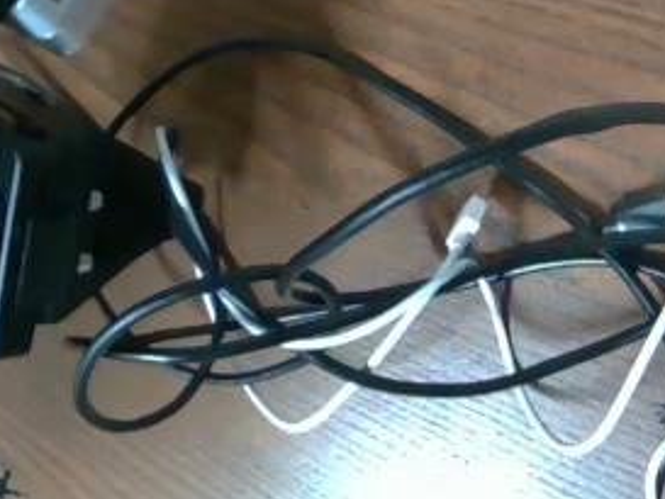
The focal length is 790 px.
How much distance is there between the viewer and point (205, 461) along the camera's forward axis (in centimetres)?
33.7

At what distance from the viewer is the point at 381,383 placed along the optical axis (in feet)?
0.978

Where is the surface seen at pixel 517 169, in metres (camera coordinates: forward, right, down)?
(0.274, 0.064, -0.028)

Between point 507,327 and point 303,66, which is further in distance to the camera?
point 303,66

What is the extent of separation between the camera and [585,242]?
0.264m

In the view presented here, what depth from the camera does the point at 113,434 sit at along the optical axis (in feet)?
1.179

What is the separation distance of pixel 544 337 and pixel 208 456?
152mm

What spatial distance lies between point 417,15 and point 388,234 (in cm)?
8.1

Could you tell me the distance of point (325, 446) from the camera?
312 mm

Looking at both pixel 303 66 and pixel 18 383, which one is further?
pixel 18 383

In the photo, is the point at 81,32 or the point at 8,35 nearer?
the point at 81,32

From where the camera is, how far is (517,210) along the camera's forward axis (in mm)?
277

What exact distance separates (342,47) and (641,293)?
0.142 meters

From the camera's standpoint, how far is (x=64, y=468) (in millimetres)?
374

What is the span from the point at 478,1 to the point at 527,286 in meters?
0.102

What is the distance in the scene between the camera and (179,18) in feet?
1.111

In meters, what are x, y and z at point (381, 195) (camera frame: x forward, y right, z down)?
(0.282, 0.017, -0.019)

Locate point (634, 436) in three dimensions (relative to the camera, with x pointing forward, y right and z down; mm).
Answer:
(262, 100, 62)

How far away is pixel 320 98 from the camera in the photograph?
0.310m

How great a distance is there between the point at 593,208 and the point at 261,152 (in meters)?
0.131

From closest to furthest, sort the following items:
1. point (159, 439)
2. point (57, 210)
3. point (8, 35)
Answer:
point (57, 210) → point (159, 439) → point (8, 35)

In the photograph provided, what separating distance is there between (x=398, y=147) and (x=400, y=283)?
0.051 m

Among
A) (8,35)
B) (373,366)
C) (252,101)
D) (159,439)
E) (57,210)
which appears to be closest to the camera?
(57,210)
